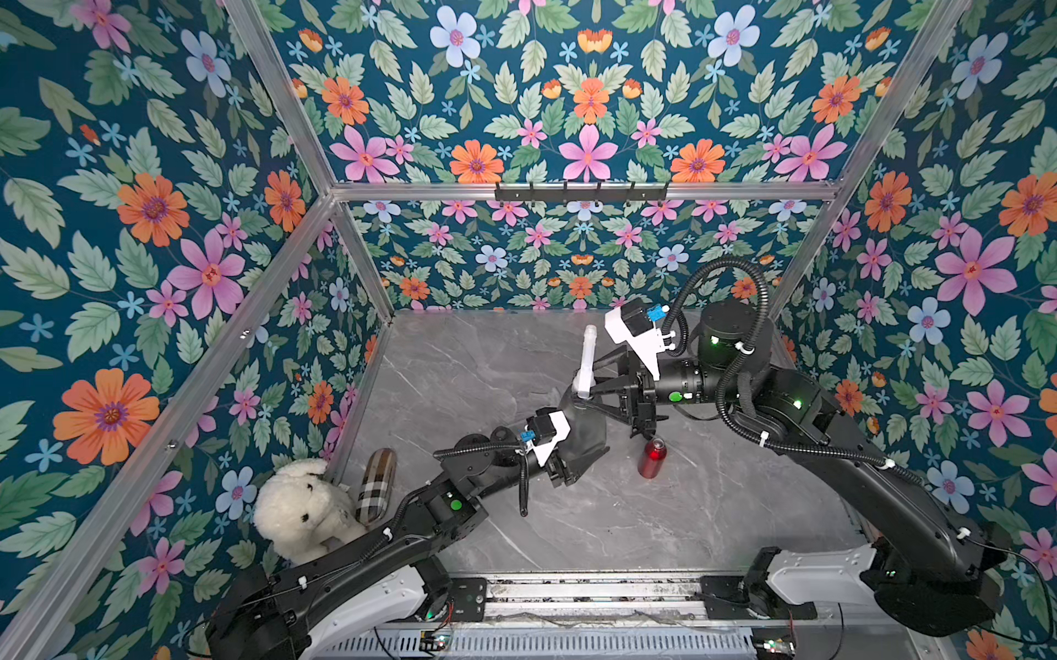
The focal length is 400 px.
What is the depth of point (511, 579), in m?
0.785
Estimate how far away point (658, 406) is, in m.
0.497
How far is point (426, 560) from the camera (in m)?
0.677
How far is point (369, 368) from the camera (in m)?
1.165
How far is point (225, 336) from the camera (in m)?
0.657
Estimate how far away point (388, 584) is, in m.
0.598
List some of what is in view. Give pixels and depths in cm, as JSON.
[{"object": "plaid cylinder pouch", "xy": [376, 483], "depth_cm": 86.7}, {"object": "red can", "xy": [650, 463], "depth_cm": 87.3}]
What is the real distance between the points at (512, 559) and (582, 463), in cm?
36.6
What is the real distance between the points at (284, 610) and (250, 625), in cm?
7.1
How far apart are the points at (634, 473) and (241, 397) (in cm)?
79.1
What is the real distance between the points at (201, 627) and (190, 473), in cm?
24.8
